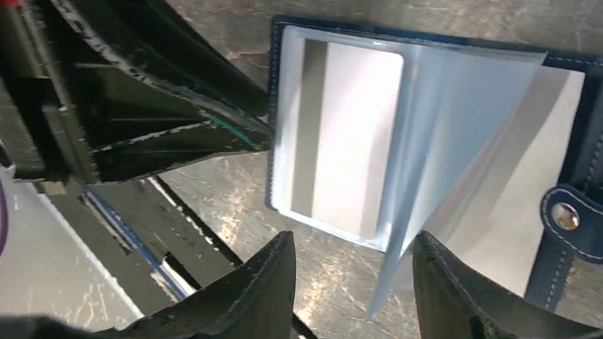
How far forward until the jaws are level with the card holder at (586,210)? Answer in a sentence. The forward offset of the card holder at (586,210) from the gripper's fingertips along the tool axis is 0.012 metres.
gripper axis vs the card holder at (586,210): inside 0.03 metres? No
